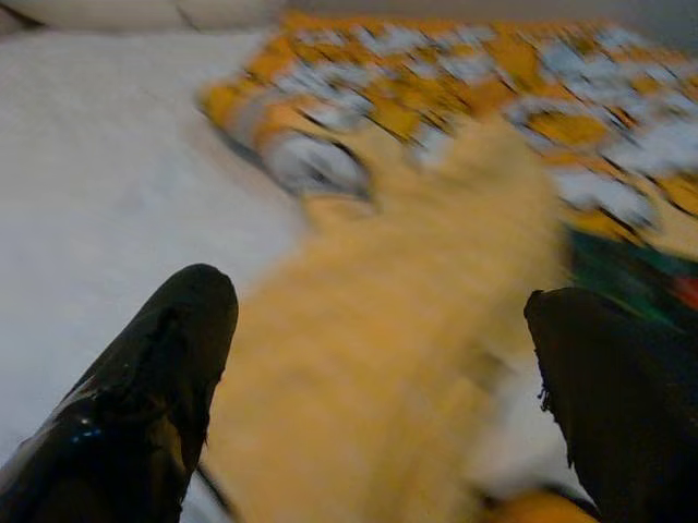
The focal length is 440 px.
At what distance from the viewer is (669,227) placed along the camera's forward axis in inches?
16.11

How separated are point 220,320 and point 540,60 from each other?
945 millimetres

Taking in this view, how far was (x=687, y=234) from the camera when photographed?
0.40m

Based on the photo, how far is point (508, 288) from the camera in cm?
28.3

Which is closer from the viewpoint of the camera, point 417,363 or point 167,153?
point 417,363

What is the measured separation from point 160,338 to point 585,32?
1.21m

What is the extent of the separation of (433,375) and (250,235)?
0.23 meters

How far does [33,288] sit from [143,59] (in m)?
0.69

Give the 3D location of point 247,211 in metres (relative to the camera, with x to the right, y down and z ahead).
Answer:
(-0.099, -0.044, 0.446)

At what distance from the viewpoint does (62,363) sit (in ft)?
0.99

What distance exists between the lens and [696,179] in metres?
0.48

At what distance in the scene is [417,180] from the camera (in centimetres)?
37.8

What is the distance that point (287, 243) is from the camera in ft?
1.32

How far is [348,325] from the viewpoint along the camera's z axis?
0.912 feet

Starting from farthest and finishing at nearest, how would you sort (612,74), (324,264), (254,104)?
(612,74)
(254,104)
(324,264)

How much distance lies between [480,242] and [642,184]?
27.8cm

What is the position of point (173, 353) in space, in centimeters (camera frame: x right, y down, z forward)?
(-2.7, 1.5, 6.9)

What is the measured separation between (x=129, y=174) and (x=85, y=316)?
0.23 metres

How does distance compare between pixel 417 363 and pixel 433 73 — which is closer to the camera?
pixel 417 363

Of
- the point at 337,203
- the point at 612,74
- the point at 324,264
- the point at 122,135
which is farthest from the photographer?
the point at 612,74

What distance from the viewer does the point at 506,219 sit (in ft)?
1.11

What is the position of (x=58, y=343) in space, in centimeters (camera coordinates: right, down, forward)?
(-20.2, 6.2, 31.4)

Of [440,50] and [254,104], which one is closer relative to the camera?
[254,104]
